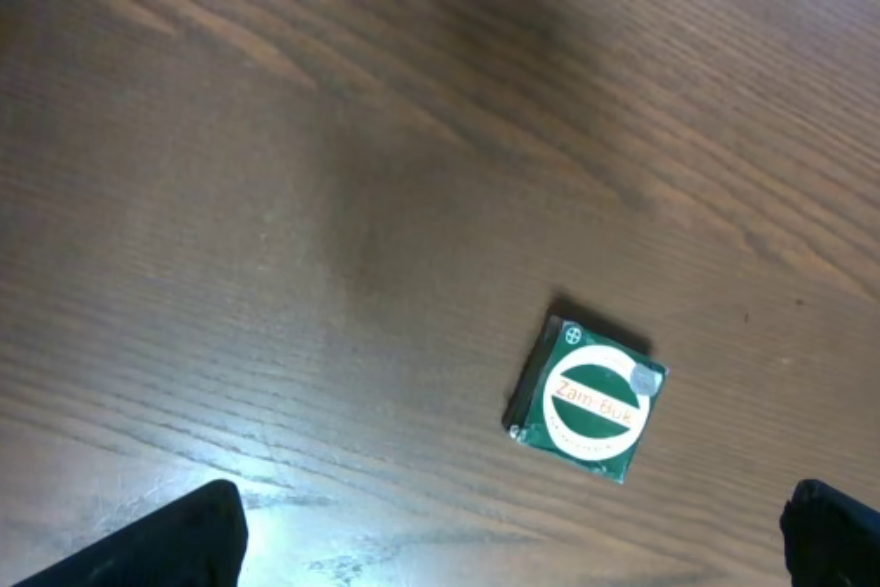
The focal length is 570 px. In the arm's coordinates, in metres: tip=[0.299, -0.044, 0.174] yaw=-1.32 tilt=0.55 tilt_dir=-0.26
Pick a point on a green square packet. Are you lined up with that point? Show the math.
Green square packet: pixel (592, 382)
Going straight down, the gripper lands at: (395, 391)
Gap right in the picture: about 0.089 m
Gap up in the picture: about 0.005 m
Picture right, in the arm's axes = (cos(yaw), sin(yaw)) = (cos(-1.32), sin(-1.32)) = (0.248, -0.969)
Picture up, in the arm's axes = (-sin(yaw), cos(yaw)) = (0.969, 0.248)
Move = gap right * picture right + gap up * picture up = 0.089 * (0.248, -0.969) + 0.005 * (0.969, 0.248) = (0.027, -0.085) m
Target = tip + move = (0.299, -0.044) + (0.027, -0.085) = (0.326, -0.129) m
Length of the move = sqrt(0.027^2 + (-0.085)^2) = 0.089 m
Lined up (within 0.02 m)? 0.089 >= 0.02, so no
